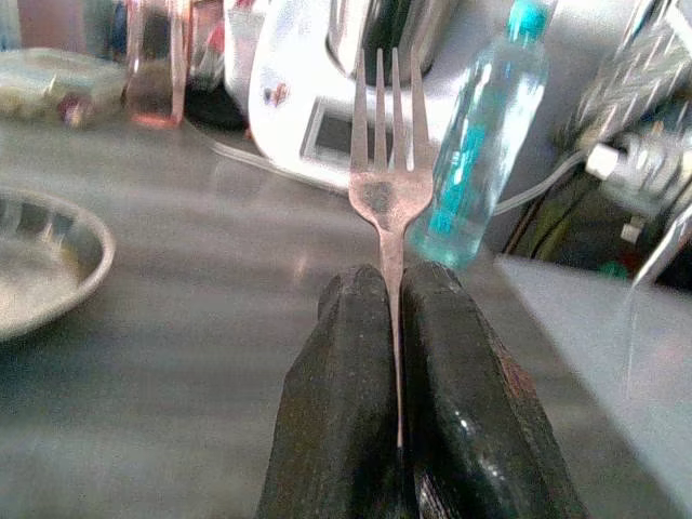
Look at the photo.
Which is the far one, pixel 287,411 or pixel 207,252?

Pixel 207,252 is the farther one.

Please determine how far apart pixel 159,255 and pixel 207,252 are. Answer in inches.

Around 1.4 inches, point to point.

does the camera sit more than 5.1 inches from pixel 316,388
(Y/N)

N

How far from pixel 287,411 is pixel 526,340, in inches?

Somewhere around 12.1 inches.

